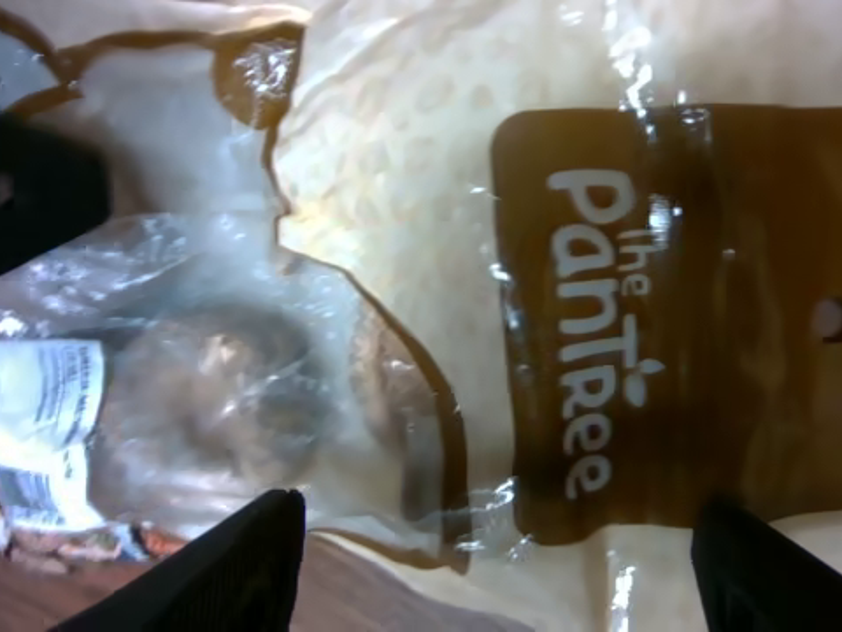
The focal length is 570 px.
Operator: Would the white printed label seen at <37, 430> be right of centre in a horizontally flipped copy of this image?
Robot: yes
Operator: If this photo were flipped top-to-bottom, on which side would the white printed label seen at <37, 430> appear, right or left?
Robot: left
